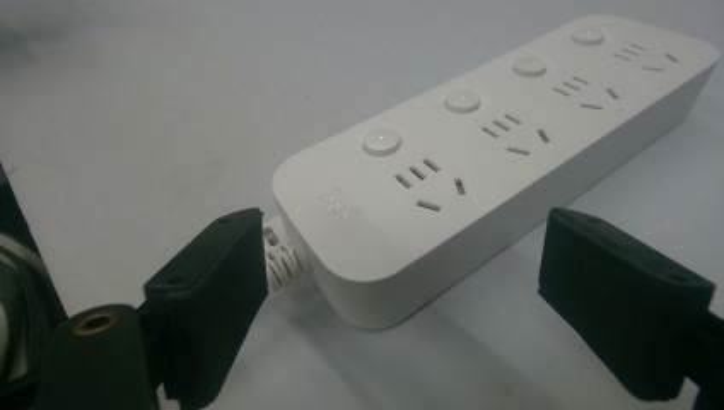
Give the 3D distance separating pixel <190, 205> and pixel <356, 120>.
about 0.097 meters
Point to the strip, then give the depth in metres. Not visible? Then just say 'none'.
<487, 154>, 0.133 meters
